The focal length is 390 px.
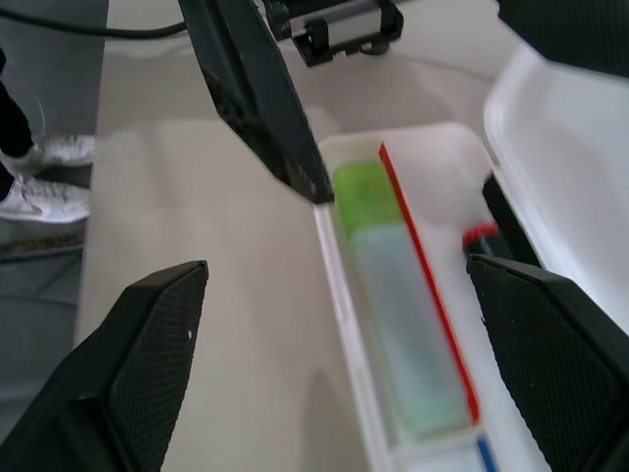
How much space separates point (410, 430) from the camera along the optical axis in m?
0.149

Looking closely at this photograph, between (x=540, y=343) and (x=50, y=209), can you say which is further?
(x=50, y=209)

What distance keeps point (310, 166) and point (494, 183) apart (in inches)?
5.65

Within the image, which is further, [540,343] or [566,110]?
[566,110]

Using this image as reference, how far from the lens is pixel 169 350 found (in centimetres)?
7.5

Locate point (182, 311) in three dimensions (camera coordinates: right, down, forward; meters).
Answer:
(-0.027, 0.016, 0.083)

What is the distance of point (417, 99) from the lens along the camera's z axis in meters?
0.231

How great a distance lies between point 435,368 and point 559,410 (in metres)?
0.097

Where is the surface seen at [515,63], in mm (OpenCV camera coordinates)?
(99, -82, 183)

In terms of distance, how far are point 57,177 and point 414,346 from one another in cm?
103.0

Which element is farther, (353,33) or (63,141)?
(63,141)

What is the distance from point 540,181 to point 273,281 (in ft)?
0.436

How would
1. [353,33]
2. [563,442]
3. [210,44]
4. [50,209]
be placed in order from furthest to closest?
[50,209], [353,33], [210,44], [563,442]

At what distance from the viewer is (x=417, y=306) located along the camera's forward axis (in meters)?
0.172

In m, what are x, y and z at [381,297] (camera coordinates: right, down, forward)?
(0.032, 0.027, 0.172)

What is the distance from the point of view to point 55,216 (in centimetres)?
87.8

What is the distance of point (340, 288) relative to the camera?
17.3 centimetres

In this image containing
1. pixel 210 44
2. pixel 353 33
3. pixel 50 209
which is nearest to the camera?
pixel 210 44

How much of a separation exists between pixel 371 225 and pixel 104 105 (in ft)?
0.534

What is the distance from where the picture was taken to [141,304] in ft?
0.231

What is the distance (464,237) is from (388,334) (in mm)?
64

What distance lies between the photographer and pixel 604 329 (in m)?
0.064

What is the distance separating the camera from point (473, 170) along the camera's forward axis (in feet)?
0.679
